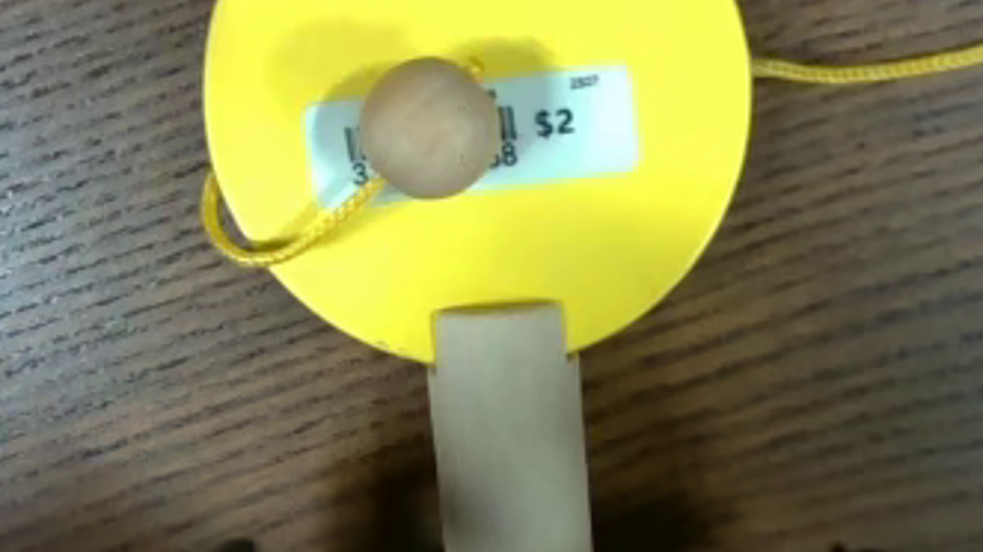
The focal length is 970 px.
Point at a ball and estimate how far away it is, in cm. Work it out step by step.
Position in the image: (432, 117)
Edge pixels: (380, 80), (476, 176)
Size in the image = √((476 - 380)² + (176 - 80)²) = 136 px
True size ≈ 1.1 cm
Distance from the camera = focal length × true size / size in the image = 970 × 1.1 / 136 = 7.8 cm
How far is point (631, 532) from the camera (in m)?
0.110
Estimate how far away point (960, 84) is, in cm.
10.2
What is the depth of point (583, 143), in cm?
8.9
